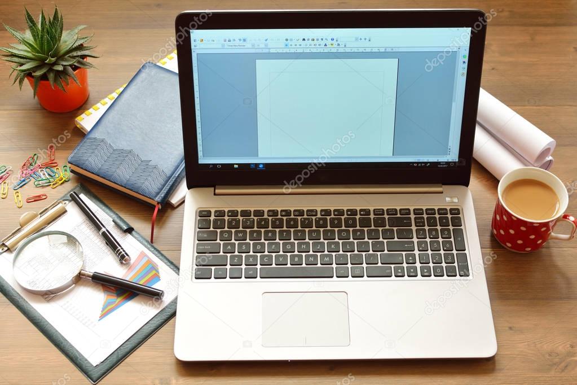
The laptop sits 43.6 inches from the camera.
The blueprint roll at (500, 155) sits 45.7 inches from the camera.
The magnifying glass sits 42.3 inches from the camera.
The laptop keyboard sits 42.0 inches from the camera.
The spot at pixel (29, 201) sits 45.3 inches from the camera.
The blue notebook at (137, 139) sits 46.4 inches from the camera.
